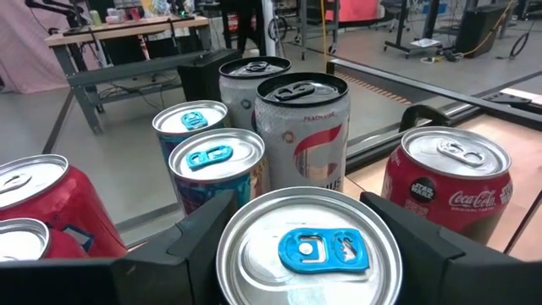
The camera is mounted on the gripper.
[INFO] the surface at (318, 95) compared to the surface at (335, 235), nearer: surface at (335, 235)
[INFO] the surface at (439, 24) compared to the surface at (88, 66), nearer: surface at (88, 66)
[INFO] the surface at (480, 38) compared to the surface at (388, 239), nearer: surface at (388, 239)
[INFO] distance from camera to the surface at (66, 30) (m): 2.19
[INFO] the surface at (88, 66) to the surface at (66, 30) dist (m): 0.53
